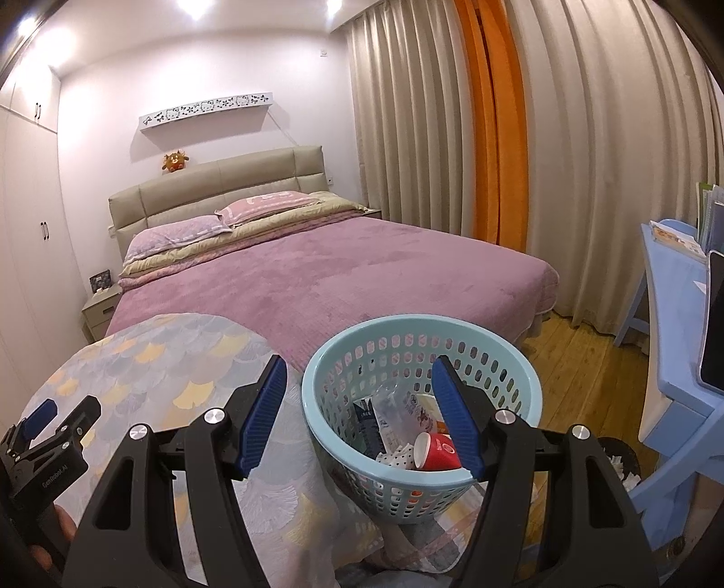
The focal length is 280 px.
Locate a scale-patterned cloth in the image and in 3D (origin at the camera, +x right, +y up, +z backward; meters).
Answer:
[150,362], at (-0.322, -0.104, -0.323)

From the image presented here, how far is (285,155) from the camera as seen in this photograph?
2114 mm

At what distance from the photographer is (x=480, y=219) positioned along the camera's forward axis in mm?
1765

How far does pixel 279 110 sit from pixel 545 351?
2.73 m

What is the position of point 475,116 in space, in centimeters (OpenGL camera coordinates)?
(74.7, 116.6, -146.3)

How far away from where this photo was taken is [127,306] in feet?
3.25

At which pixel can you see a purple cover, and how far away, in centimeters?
(353,272), 105.2 centimeters

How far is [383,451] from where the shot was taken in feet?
1.19

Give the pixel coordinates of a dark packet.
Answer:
(369, 421)

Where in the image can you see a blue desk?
[679,326]

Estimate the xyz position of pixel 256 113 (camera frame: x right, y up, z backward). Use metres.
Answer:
(-0.928, 1.577, -1.940)

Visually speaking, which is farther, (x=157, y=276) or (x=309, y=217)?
(x=309, y=217)

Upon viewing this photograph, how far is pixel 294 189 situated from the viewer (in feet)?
7.22

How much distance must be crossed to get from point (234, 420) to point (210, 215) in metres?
1.92

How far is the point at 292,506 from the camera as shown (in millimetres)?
169

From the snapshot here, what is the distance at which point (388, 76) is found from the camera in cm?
183.7

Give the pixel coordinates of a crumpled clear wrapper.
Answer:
[398, 412]

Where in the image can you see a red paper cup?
(439,452)

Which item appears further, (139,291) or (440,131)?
(440,131)

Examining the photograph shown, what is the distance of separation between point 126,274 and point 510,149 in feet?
7.82

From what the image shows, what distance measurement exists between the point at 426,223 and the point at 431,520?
2.10m

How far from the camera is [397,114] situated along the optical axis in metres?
1.91
